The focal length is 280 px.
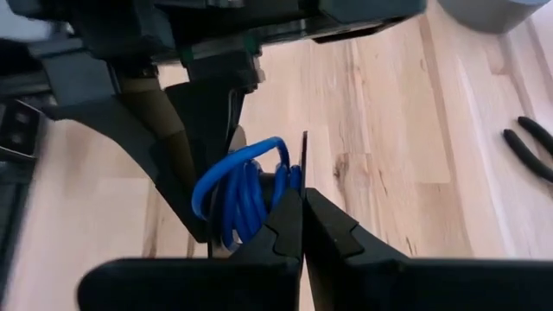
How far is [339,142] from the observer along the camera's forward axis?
0.968ft

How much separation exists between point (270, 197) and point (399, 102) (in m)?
0.26

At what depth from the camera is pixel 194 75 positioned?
0.328ft

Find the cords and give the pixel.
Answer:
[240, 192]

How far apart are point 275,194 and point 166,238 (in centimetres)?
18.1

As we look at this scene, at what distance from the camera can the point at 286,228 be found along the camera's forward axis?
7.1 centimetres

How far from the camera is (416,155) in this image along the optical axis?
0.984 feet

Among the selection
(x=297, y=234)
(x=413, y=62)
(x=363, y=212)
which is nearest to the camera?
(x=297, y=234)

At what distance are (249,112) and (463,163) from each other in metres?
0.24

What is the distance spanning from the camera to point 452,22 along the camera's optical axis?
35.7 cm

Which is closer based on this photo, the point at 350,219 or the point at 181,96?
the point at 350,219

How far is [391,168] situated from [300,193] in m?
0.23

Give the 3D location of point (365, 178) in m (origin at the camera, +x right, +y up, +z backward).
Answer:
(0.093, -0.025, -0.287)

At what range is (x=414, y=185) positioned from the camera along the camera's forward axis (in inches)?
11.41

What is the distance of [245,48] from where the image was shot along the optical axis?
0.333ft

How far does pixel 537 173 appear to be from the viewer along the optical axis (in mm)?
307

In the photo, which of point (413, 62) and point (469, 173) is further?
point (413, 62)

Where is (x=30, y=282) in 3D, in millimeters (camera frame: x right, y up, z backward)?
(-204, -106, -231)
